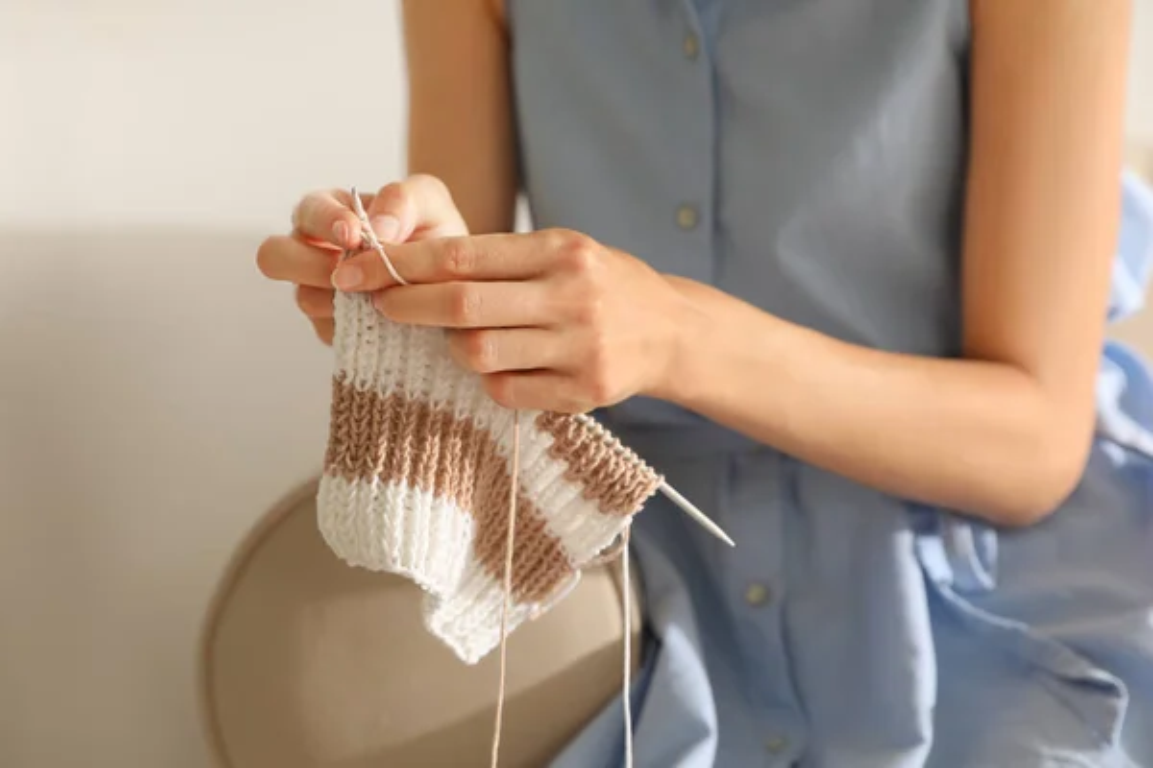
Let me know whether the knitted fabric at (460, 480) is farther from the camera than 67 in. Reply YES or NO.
NO
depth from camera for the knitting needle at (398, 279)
68.3 cm
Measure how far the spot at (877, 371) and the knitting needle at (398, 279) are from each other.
23.3 cm
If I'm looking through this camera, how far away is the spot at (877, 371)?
78.2 cm
